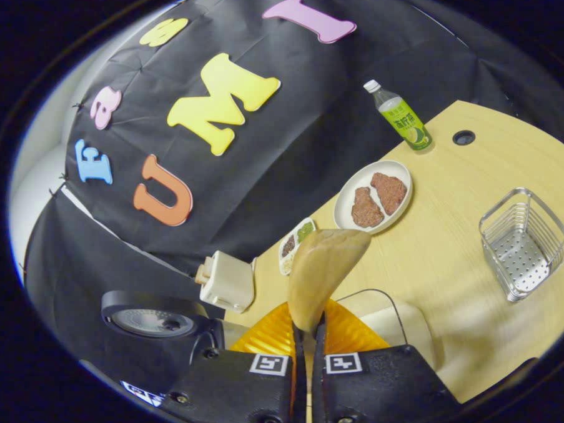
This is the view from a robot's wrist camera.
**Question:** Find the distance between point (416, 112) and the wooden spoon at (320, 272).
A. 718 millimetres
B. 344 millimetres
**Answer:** A

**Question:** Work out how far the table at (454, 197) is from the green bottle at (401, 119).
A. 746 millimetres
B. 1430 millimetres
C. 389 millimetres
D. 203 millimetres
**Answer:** D

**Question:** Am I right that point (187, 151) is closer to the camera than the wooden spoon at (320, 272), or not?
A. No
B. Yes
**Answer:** A

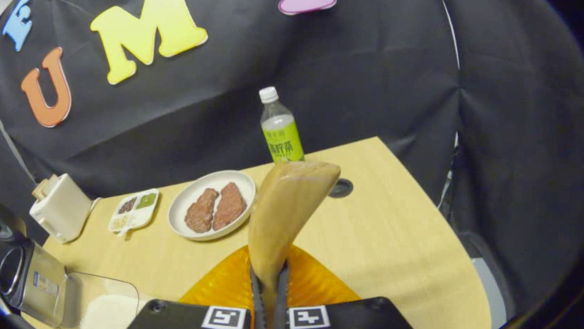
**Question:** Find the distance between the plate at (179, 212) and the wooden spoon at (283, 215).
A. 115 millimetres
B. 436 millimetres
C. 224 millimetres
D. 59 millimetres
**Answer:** B

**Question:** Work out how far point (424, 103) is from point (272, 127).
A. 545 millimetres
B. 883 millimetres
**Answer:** A

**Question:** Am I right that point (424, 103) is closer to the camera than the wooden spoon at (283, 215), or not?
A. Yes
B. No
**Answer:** B

